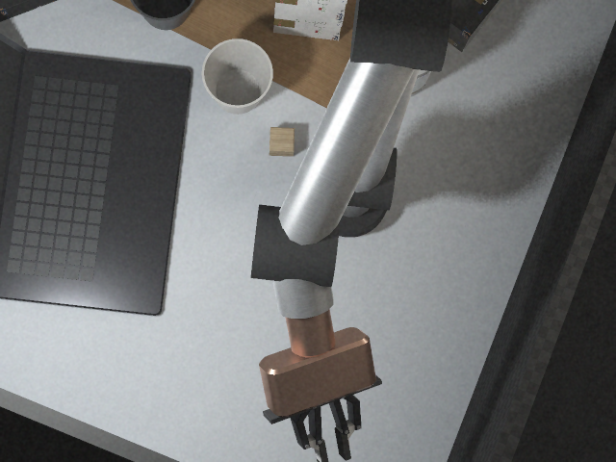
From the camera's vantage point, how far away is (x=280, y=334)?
191.6cm

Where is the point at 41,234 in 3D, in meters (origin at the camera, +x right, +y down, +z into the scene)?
(-0.344, 0.004, 1.912)

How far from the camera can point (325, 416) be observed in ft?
6.236

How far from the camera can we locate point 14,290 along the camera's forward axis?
189.9 cm

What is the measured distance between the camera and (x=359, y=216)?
1.912 m

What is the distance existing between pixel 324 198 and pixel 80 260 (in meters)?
0.551

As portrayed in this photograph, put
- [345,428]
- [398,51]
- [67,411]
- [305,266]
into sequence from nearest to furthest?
[398,51], [305,266], [345,428], [67,411]

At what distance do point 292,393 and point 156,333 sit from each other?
0.397 m

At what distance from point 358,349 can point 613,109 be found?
0.416 metres

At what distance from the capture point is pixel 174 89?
76.92 inches

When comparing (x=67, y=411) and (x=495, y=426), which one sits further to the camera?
(x=67, y=411)

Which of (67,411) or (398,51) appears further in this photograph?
(67,411)

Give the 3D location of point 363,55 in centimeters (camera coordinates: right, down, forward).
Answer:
(5.1, -16.1, 135.5)

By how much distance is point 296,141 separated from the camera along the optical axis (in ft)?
6.434

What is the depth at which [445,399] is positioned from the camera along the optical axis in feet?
6.271

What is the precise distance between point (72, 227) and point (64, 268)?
0.176 feet

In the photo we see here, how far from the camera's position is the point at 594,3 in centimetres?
201.3

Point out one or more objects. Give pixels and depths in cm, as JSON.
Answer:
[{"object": "block", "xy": [281, 141], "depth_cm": 192.7}]
